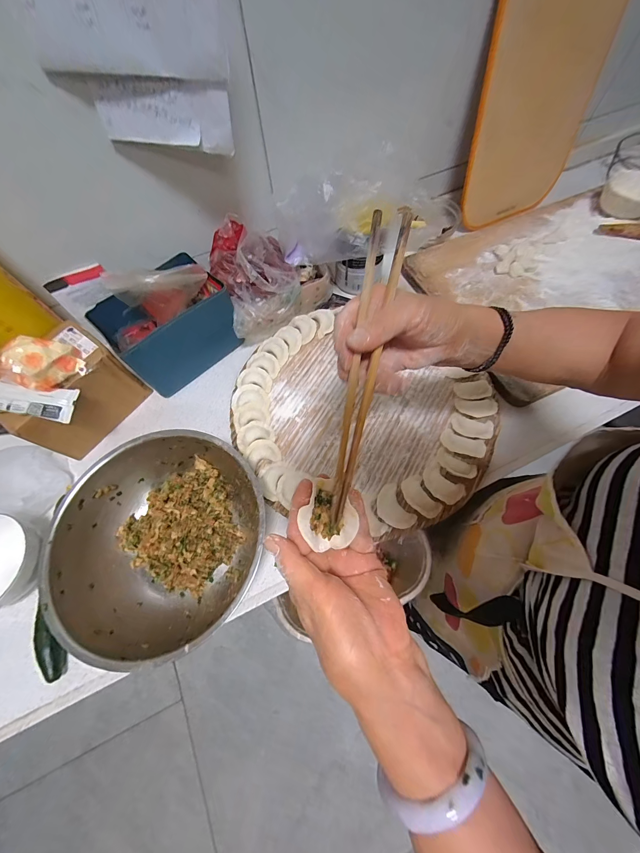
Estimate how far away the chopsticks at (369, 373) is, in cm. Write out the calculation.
Edges: (410, 210), (332, 531)
Real span ≈ 26.2 cm
Span in the image = √((410 − 332)² + (531 − 210)²) = 330 px
Focal length ≈ 300 px
Depth = focal length × real span / span in the image = 300 × 26.2 / 330 = 23.8 cm
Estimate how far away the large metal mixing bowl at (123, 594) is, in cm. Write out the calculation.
Edges: (154, 432), (154, 663)
Real span ≈ 31.3 cm
Span in the image = 663 − 432 = 231 px
Depth = focal length × real span / span in the image = 300 × 31.3 / 231 = 40.6 cm
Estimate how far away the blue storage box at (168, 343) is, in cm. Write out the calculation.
Edges: (124, 362), (224, 287)
Real span ≈ 22.5 cm
Span in the image = √((224 − 124)² + (362 − 287)²) = 125 px
Depth = focal length × real span / span in the image = 300 × 22.5 / 125 = 54.0 cm
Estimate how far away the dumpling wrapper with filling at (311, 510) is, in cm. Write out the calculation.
Edges: (321, 478), (320, 553)
Real span ≈ 6.0 cm
Span in the image = √((321 − 320)² + (553 − 478)²) = 75 px
Depth = focal length × real span / span in the image = 300 × 6.0 / 75 = 24.0 cm
